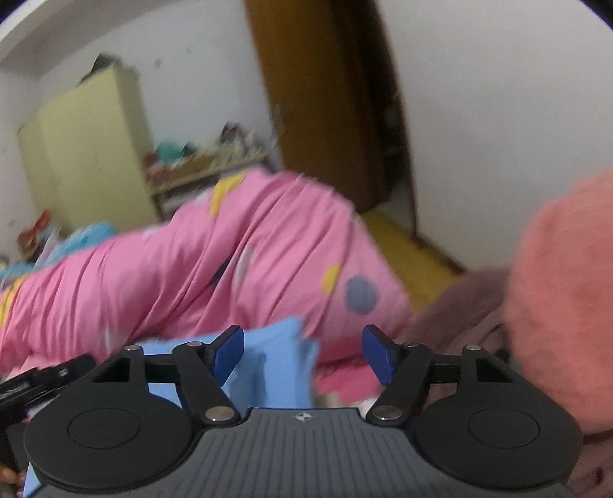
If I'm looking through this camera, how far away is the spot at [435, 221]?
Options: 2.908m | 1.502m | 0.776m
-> 1.502m
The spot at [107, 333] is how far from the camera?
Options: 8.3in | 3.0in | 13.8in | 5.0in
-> 13.8in
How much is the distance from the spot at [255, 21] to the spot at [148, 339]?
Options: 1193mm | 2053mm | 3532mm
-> 2053mm
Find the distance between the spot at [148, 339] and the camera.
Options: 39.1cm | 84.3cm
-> 39.1cm
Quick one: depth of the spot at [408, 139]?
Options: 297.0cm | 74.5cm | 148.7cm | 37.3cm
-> 148.7cm
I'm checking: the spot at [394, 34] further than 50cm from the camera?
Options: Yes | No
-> Yes
